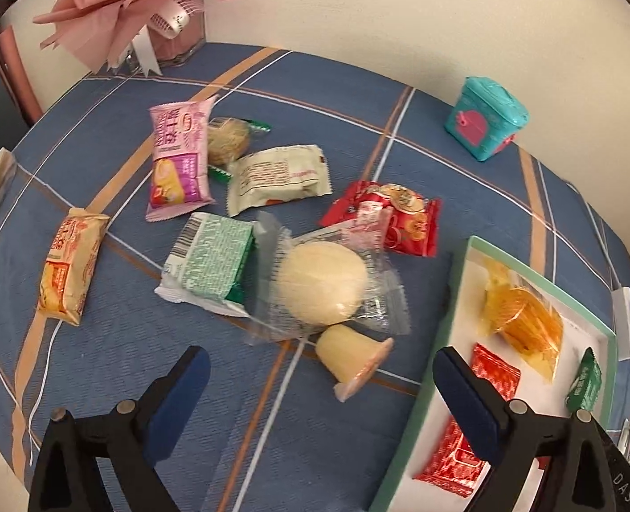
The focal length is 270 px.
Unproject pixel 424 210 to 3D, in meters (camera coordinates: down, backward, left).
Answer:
(-0.032, -0.177, -0.075)

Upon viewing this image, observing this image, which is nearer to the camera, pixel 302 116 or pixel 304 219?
pixel 304 219

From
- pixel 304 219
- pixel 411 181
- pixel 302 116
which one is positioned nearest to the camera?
pixel 304 219

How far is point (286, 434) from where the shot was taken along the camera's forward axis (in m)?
0.149

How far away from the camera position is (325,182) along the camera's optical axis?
8.30 inches

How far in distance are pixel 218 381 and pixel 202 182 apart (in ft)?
0.477

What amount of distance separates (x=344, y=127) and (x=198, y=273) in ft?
0.675

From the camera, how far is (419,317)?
0.191m

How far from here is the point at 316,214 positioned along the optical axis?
0.715 feet

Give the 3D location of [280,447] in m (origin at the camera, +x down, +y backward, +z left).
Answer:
(0.123, -0.145, 0.023)

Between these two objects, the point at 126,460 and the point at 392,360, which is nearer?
the point at 126,460

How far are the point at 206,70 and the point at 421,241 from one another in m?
0.370

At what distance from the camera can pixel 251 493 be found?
0.127 metres

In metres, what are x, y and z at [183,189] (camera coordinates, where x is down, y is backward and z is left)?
(-0.052, -0.187, 0.100)

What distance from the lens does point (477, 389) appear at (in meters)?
0.069

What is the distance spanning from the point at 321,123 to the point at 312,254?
17.0cm

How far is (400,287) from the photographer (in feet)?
0.573

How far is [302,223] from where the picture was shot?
214 mm

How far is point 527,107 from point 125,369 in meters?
0.550

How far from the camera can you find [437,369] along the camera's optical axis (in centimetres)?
9.5

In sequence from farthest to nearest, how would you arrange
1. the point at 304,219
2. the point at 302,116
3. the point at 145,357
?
the point at 302,116 > the point at 304,219 > the point at 145,357

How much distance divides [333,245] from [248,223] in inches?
2.33

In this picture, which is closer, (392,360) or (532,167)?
(392,360)
